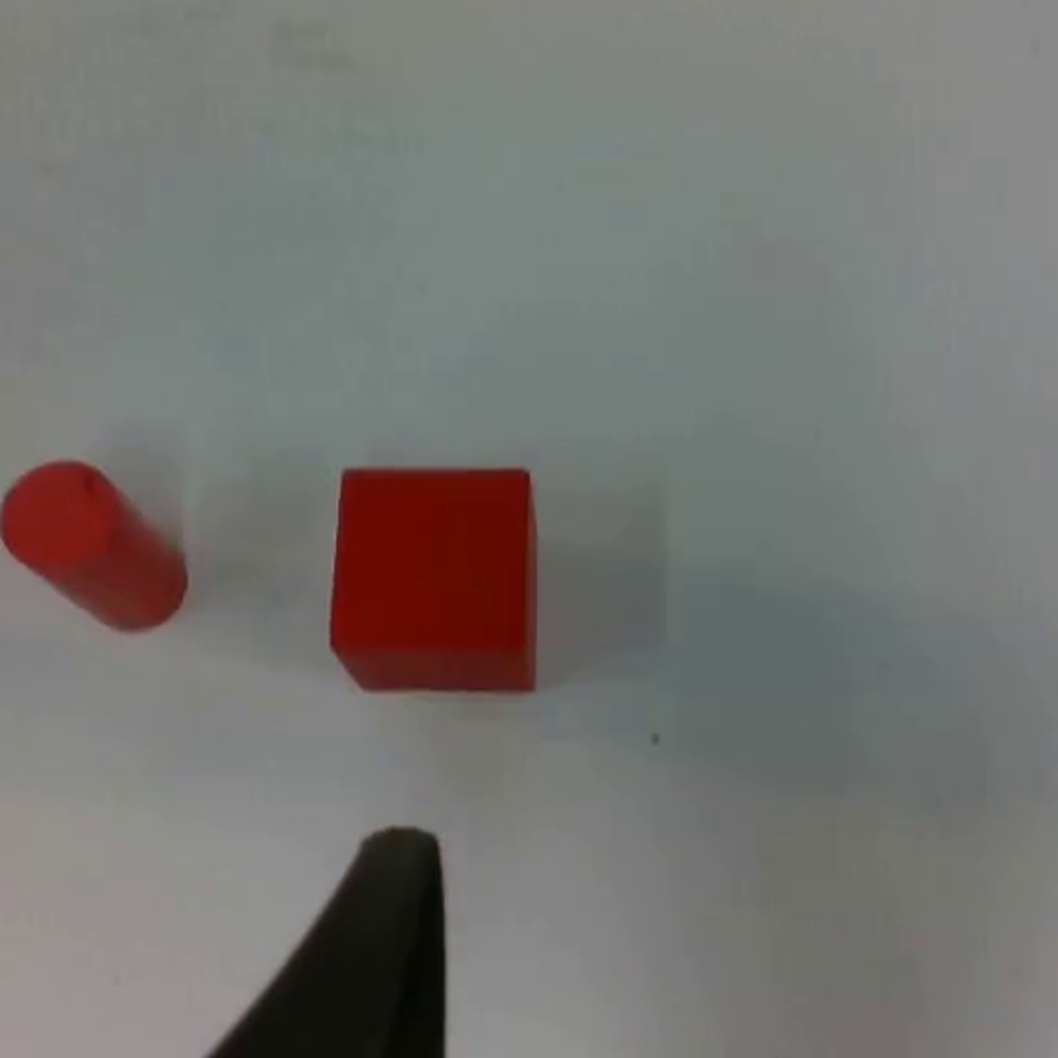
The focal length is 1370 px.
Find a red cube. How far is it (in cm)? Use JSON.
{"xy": [431, 580], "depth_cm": 32.6}
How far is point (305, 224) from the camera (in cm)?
42.5
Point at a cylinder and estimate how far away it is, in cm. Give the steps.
Position in the image: (89, 547)
Edges: (54, 588), (134, 508)
Size in pixels = sqrt((134 - 54)^2 + (588 - 508)^2) = 113 px
Physical size: about 2.7 cm
Distance from the camera = focal length * physical size / size in pixels = 1370 * 2.7 / 113 = 32.7 cm
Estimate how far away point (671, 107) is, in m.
0.43
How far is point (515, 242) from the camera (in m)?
0.42
